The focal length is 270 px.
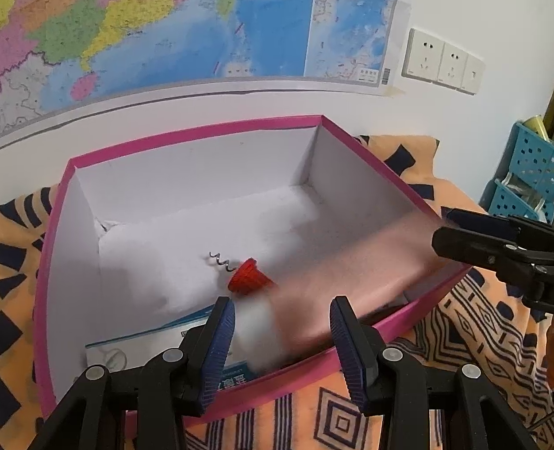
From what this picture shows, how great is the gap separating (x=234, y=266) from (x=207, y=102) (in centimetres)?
19.8

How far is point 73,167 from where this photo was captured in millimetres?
213

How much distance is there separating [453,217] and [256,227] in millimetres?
207

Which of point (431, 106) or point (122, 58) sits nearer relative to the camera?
point (122, 58)

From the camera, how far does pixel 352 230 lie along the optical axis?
307mm

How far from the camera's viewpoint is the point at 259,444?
6.00 inches

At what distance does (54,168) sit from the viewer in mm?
260

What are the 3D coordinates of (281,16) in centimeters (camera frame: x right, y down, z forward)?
(0.4, -24.8, 25.4)

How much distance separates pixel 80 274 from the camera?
0.623 ft

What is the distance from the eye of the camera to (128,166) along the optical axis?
24.7 centimetres

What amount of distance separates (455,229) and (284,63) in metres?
0.28

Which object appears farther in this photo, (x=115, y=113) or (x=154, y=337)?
(x=115, y=113)

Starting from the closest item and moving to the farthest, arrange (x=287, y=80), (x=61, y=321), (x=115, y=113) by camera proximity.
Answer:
1. (x=61, y=321)
2. (x=115, y=113)
3. (x=287, y=80)

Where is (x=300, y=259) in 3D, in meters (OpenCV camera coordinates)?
(0.024, 0.036, 0.285)

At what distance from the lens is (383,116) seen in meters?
0.40

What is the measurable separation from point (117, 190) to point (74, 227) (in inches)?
2.90

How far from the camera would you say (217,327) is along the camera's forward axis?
0.304ft

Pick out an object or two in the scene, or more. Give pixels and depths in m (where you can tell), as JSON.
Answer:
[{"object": "blue basket", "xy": [535, 169]}, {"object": "red-handled corkscrew", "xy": [245, 275], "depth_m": 0.227}, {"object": "pink box", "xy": [194, 133], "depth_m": 0.260}, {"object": "white-and-blue carton", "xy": [141, 346], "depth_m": 0.157}, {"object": "white cap", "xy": [256, 333]}]
